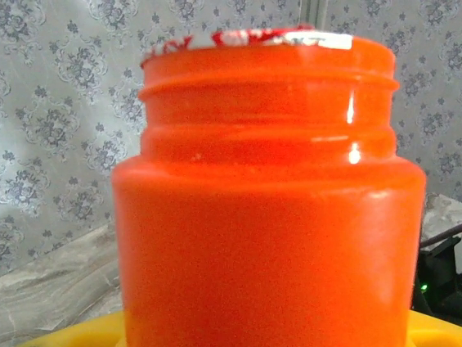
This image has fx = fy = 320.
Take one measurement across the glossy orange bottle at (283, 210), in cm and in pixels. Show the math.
Real size ≈ 5.3 cm
Edges: (116, 210), (421, 210)
Apparent size = 421 − 116 = 305 px
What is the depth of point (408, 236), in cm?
5.4
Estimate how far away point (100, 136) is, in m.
0.467
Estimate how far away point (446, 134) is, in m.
0.624
